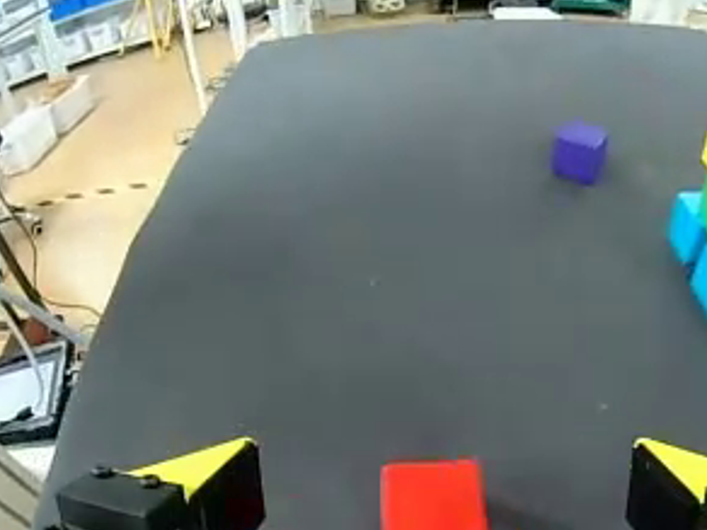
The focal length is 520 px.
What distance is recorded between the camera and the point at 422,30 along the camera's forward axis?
61.0 cm

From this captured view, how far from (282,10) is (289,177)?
241.7 centimetres

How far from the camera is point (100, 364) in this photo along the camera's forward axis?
0.248 meters

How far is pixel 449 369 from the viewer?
21.7cm

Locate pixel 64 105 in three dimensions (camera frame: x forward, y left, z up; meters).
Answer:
(2.635, 1.796, 0.931)

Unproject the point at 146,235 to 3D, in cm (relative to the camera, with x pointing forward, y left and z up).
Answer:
(33.1, 14.3, 1.9)

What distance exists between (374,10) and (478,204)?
373.8 cm

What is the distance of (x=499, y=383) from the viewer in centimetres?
20.7

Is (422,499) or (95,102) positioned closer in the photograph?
(422,499)

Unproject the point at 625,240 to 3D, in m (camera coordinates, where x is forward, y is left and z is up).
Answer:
(0.263, -0.154, 0.014)

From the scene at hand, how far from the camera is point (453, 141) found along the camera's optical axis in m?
0.370

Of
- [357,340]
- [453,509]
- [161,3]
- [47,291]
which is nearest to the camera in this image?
[453,509]

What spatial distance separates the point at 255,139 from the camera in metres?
0.416

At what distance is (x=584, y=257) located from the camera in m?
0.257

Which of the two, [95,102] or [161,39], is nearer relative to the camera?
[95,102]

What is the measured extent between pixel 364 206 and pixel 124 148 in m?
2.386

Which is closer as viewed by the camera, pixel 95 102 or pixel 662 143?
pixel 662 143

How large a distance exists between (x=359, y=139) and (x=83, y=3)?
449.1 centimetres

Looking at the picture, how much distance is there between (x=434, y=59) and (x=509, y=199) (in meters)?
0.278

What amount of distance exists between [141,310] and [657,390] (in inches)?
10.53

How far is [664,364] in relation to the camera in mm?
197

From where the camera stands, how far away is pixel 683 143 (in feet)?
1.117

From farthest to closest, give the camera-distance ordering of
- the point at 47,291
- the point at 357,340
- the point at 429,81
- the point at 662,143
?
the point at 47,291 → the point at 429,81 → the point at 662,143 → the point at 357,340
